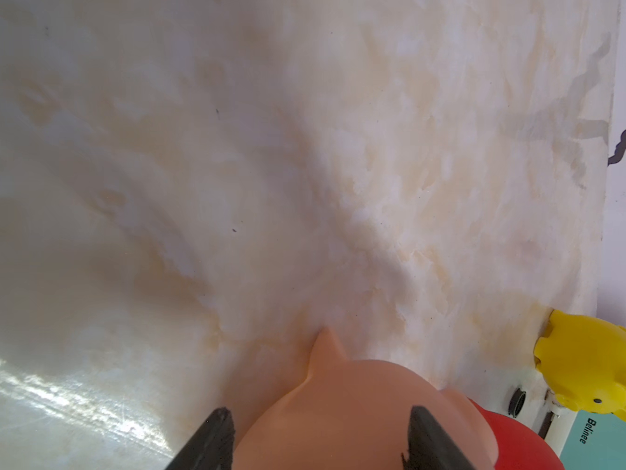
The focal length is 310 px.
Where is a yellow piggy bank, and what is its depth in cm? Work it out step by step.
Pixel: (588, 356)
Edges: (581, 409), (603, 320)
Size in the image = √((603 − 581)² + (409 − 320)²) = 92 px
True size ≈ 10.9 cm
Depth = focal length × true size ÷ size in the image = 310 × 10.9 ÷ 92 = 36.7 cm
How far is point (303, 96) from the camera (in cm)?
12.8
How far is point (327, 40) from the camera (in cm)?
12.9
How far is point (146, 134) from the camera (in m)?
0.098
